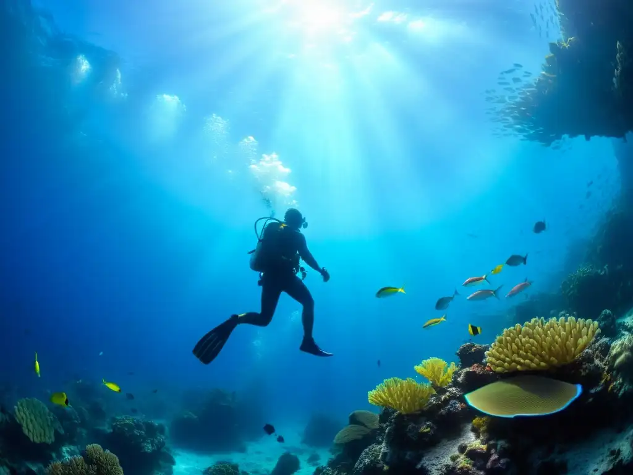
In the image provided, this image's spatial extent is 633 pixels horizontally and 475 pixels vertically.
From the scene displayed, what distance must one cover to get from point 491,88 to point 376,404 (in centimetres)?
2682

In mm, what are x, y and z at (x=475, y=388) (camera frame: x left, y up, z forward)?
(-1995, -1894, 3908)

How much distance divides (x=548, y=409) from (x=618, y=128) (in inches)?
604

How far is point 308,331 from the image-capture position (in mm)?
7094

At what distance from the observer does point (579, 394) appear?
8.33 feet

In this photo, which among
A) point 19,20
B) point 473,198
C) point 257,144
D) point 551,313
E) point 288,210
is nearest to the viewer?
point 288,210

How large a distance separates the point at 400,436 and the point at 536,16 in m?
25.4

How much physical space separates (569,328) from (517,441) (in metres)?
1.24

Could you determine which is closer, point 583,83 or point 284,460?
point 583,83

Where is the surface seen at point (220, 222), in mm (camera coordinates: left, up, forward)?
(18977, 2868, 61562)

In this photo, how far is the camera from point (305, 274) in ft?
27.4

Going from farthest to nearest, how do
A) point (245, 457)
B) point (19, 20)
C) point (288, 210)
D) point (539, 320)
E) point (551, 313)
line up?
point (19, 20) > point (245, 457) > point (551, 313) > point (288, 210) > point (539, 320)

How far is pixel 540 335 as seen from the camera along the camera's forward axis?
321cm

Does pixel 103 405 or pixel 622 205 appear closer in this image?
pixel 622 205

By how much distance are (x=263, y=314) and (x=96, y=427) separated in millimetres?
13303

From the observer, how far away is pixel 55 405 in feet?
48.6

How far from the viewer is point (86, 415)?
15.6 metres

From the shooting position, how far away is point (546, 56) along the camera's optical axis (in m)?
13.9

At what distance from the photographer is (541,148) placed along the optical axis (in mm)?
35562

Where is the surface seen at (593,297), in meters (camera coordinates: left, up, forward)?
(-11.09, -2.39, 12.50)

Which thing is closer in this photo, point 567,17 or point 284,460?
point 567,17

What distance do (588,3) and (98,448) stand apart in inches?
750

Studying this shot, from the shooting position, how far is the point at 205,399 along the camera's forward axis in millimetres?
24656
